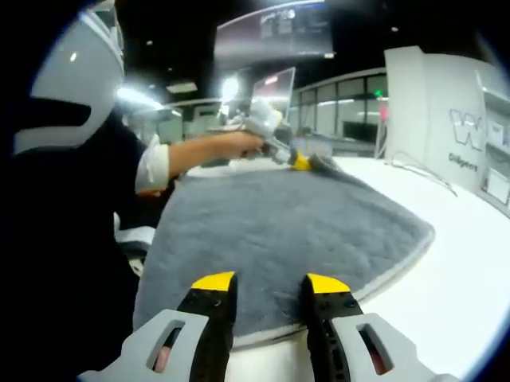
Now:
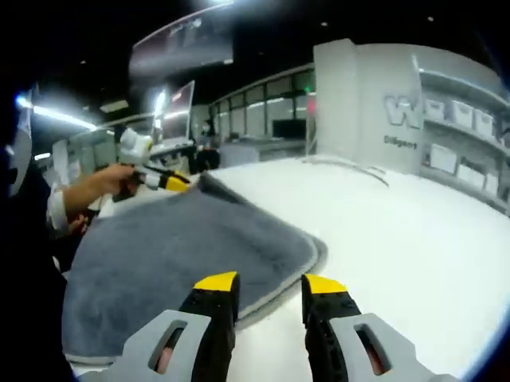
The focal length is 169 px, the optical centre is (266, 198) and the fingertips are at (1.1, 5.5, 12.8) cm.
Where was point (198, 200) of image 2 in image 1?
[312, 178]
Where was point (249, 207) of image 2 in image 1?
[370, 189]
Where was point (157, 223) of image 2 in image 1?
[274, 192]
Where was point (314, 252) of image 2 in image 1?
[427, 237]
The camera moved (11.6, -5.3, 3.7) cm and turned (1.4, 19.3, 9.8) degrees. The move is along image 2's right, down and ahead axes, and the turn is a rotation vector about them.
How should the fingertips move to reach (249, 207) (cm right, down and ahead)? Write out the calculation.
Same point in image 1: (370, 189)
Lens distortion: too large to triangulate
Depth by eye: about 29.5 cm
Right of the camera: about -2.8 cm
Down from the camera: about 1.6 cm
Offset = (right, down, depth) - fingertips = (-2.8, 1.6, 29.5) - (1.1, 5.5, 12.8) = (-3.9, -3.9, 16.7) cm
Is that point where the fingertips would close? no
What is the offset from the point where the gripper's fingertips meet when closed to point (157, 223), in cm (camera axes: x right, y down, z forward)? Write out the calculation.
Same point in image 1: (274, 192)
Lens distortion: too large to triangulate
Depth by eye: about 25.0 cm
Right of the camera: about -19.0 cm
Down from the camera: about 4.3 cm
Offset = (right, down, depth) - fingertips = (-19.0, 4.3, 25.0) - (1.1, 5.5, 12.8) = (-20.1, -1.2, 12.2) cm
Is that point where the fingertips would close? no
